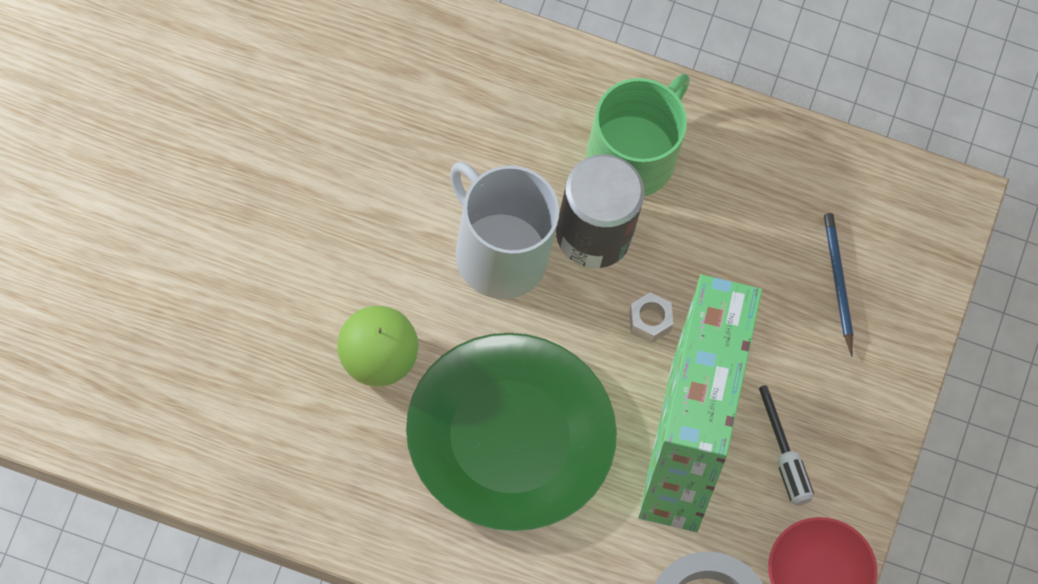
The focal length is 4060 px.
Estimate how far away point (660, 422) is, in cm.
379.8
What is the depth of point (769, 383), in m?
3.85
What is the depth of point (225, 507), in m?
3.76
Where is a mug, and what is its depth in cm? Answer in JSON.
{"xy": [504, 229], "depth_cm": 388.6}
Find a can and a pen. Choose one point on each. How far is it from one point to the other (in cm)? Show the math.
Can: pixel (599, 211), depth ≈ 378.6 cm
Pen: pixel (838, 279), depth ≈ 388.9 cm
Offset across the image ≈ 24.0 cm
Depth offset = 388.9 − 378.6 = 10.3 cm
Straight-line distance = √(offset across the image² + depth offset²) = √(24.0² + 10.3²) = 26.1 cm
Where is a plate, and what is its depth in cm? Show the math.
Location: (511, 431)
Opposite edges: (409, 405), (613, 458)
Size in pixels = √((613 − 409)² + (458 − 405)²) = 211 px
Actual size ≈ 19.7 cm
Depth = focal length × actual size / size in pixels = 4060 × 19.7 / 211 = 379.1 cm
